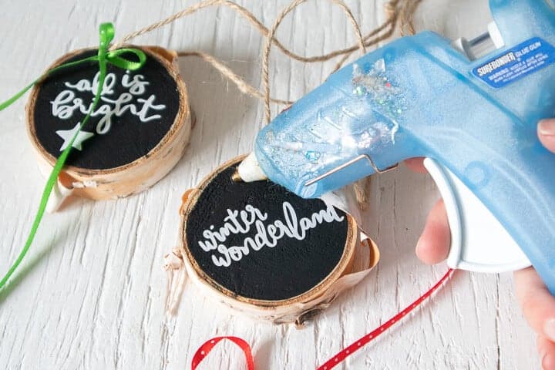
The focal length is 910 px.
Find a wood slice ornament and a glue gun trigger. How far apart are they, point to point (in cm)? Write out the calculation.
Wood slice ornament: pixel (270, 247), depth: about 36.1 cm
Glue gun trigger: pixel (474, 228), depth: about 33.4 cm
Difference in the image plane: about 7.6 cm
Depth difference = 36.1 - 33.4 = 2.7 cm
Total distance = sqrt(difference in the image plane^2 + depth difference^2) = sqrt(7.6^2 + 2.7^2) = 8.1 cm
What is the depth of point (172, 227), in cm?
38.3
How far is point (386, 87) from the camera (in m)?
0.322
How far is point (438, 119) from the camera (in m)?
0.319
